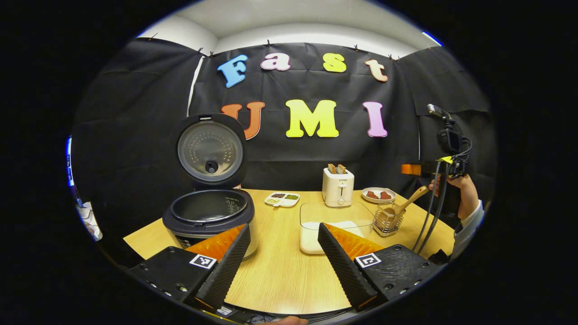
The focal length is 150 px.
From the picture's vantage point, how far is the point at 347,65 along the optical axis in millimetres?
790

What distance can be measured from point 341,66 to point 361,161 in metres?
0.828

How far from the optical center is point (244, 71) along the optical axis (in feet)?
2.777

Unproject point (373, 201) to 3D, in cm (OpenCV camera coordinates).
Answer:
(40.4, 20.5, 57.6)

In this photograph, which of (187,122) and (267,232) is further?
(267,232)

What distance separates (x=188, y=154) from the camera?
0.346 metres

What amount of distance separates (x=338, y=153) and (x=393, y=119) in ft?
1.642

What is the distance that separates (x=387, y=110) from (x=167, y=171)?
159.6 cm

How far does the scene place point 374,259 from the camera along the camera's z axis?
0.192 ft

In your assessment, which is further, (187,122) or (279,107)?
(279,107)

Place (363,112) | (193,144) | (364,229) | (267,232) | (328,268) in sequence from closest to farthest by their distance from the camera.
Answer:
(328,268), (364,229), (193,144), (267,232), (363,112)

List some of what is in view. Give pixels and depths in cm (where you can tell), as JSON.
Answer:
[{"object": "clear rice box", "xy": [334, 225]}, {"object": "cooker", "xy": [210, 216]}, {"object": "table", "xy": [280, 271], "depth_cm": 23.8}]

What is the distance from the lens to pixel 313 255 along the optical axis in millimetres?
293

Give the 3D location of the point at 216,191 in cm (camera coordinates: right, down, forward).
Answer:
(-21.3, 9.2, 38.4)

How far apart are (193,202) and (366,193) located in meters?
0.782

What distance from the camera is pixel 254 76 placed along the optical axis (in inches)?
33.58

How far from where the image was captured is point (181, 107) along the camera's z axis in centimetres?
79.0

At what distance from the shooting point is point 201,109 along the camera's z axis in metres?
0.877
